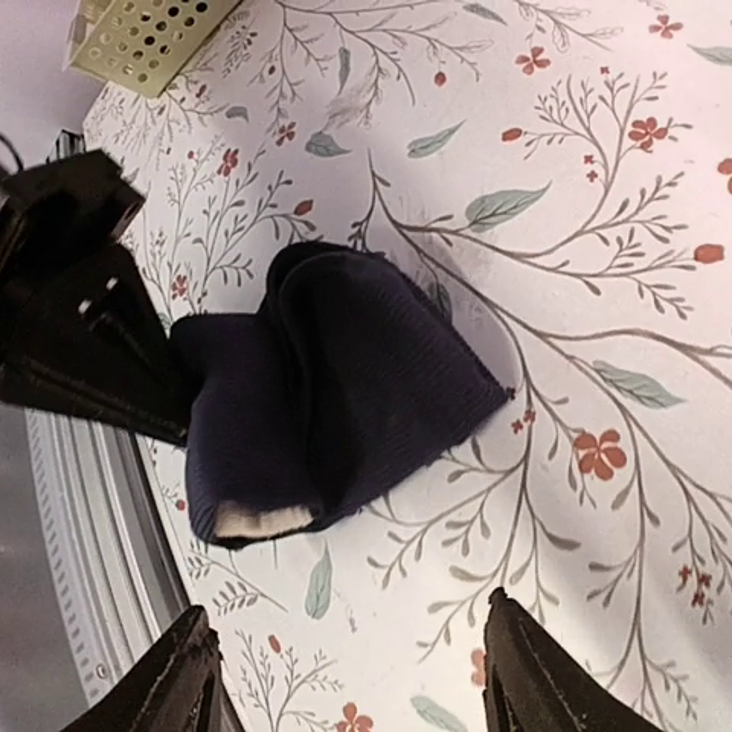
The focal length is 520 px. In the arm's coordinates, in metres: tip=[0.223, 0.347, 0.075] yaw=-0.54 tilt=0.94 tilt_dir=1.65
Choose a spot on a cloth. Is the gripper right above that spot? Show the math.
Cloth: at (336, 389)
Spot straight below the gripper: (489, 579)
Error right in the image ≈ -0.049 m
Error up in the image ≈ 0.066 m
Image right, in the arm's axes = (cos(yaw), sin(yaw)) = (cos(-0.54), sin(-0.54)) = (0.858, -0.514)
Image up, in the arm's axes = (-sin(yaw), cos(yaw)) = (0.514, 0.858)
Move = error right · image right + error up · image up = -0.049 · (0.858, -0.514) + 0.066 · (0.514, 0.858) = (-0.008, 0.082) m
Target = tip + move = (0.223, 0.347) + (-0.008, 0.082) = (0.215, 0.429) m
Length of the move = √((-0.008)² + 0.082²) = 0.082 m
Lined up (within 0.02 m)? 0.082 ≥ 0.02, so no
